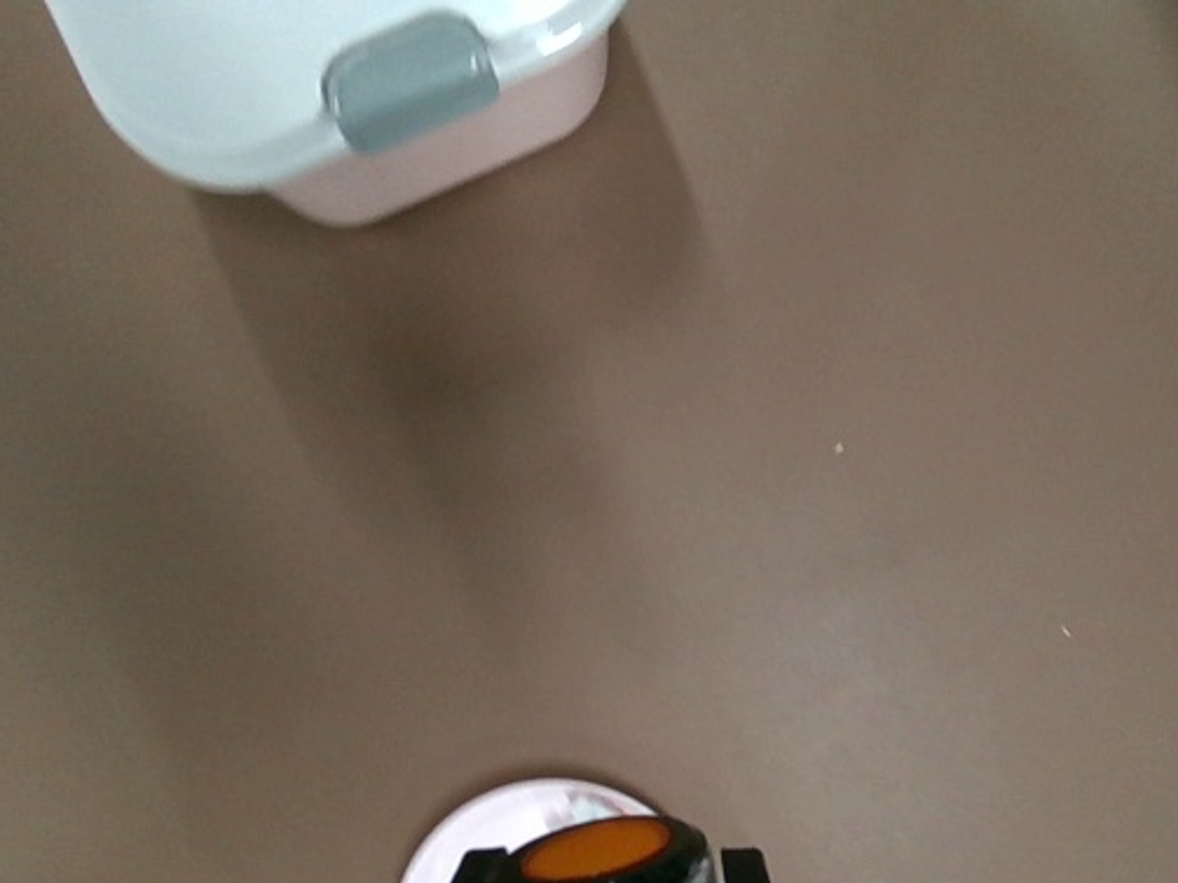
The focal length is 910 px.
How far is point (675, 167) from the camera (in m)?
0.507
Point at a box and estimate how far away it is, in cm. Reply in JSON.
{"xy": [343, 106], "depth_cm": 34.9}
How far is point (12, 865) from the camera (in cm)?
51.9
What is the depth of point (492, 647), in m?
0.516
